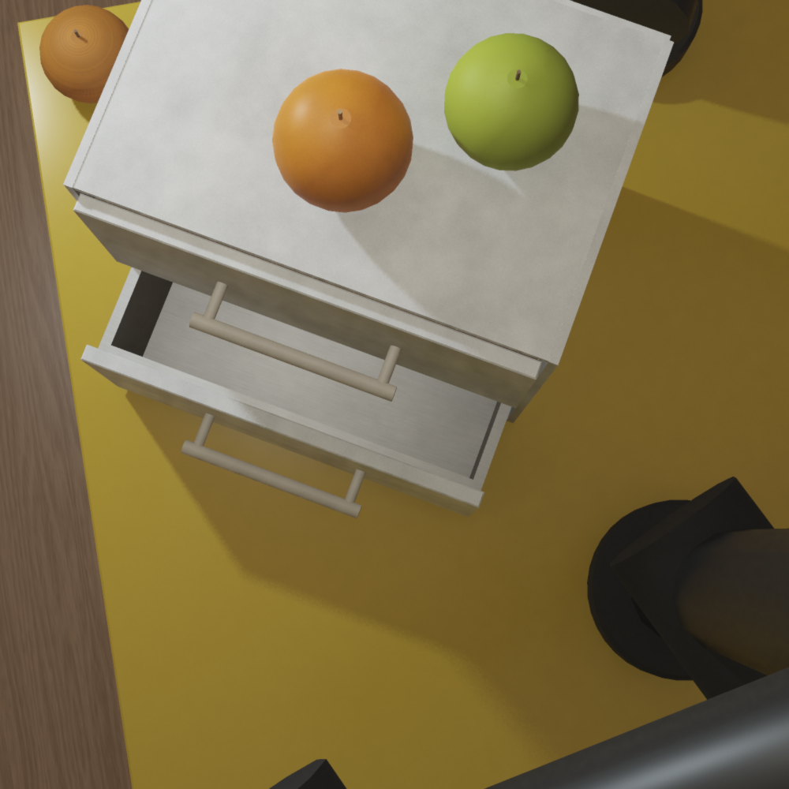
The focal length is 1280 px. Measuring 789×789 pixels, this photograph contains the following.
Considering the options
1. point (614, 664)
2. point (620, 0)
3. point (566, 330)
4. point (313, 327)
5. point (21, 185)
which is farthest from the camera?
point (21, 185)

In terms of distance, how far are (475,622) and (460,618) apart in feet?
0.041

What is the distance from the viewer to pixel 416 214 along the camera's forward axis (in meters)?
0.797

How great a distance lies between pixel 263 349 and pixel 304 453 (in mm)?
188

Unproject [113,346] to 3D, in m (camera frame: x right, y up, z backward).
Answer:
(-0.211, 0.036, -0.960)

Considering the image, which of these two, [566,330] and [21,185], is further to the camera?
[21,185]

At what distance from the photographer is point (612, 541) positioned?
1.018m

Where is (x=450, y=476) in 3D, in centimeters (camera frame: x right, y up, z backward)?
(4.2, -6.0, -94.7)

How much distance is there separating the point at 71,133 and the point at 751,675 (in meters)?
0.707

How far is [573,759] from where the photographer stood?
0.381 metres

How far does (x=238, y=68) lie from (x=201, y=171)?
2.81 inches

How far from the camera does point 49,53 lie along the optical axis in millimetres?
1045

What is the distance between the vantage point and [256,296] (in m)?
0.863

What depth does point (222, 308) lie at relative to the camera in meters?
1.071

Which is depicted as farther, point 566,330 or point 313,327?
point 313,327

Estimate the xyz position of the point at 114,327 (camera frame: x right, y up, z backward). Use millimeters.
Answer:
(-211, 50, -962)

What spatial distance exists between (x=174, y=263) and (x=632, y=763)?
0.575 m

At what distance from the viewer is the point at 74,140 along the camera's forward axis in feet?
3.615

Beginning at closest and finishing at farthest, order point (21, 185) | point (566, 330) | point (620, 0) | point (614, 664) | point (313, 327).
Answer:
point (566, 330) < point (313, 327) < point (620, 0) < point (614, 664) < point (21, 185)

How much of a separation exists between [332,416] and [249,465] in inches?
4.04

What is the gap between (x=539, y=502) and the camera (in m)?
1.058

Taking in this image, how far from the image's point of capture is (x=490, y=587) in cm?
104.8
